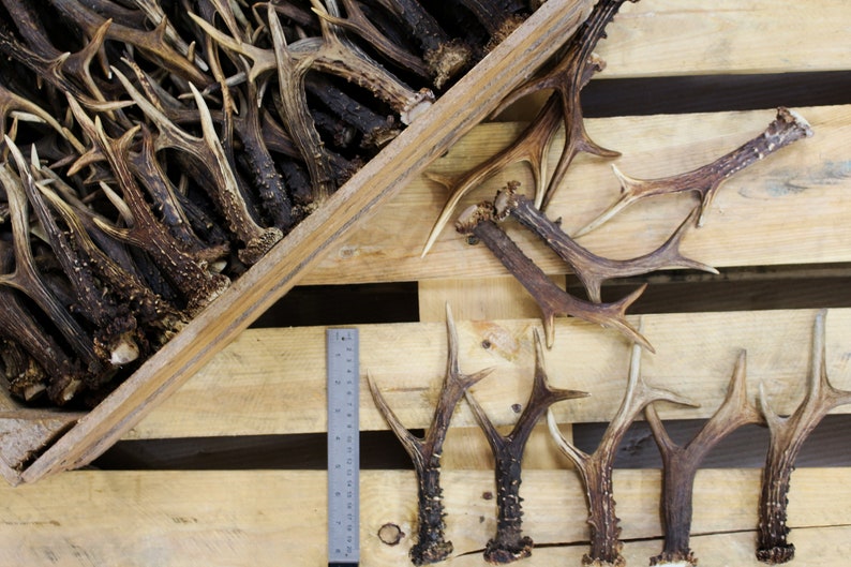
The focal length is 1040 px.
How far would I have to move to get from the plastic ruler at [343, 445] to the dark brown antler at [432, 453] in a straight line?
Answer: 3 inches.
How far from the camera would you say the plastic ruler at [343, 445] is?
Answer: 37 inches.
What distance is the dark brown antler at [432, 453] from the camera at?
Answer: 36 inches.
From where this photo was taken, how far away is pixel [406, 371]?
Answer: 37 inches.
